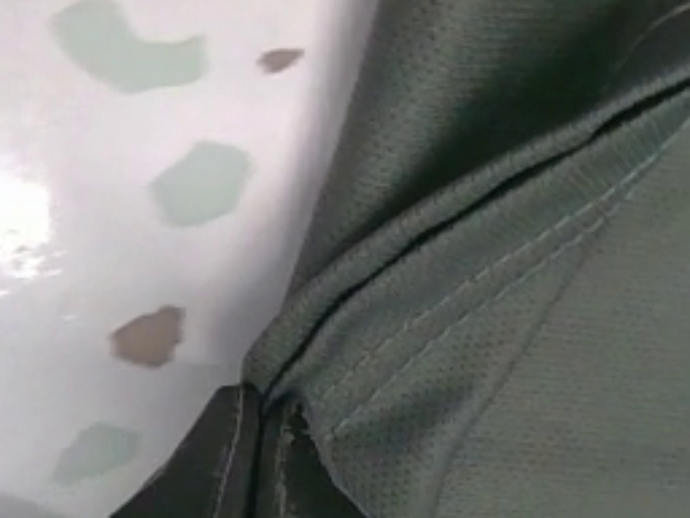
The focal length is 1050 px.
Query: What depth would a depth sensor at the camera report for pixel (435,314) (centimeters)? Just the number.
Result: 15
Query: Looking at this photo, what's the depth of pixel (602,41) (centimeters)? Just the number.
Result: 14
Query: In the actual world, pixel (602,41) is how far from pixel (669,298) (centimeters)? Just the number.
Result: 4
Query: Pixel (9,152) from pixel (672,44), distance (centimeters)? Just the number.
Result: 9
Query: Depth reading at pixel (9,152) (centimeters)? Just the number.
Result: 14
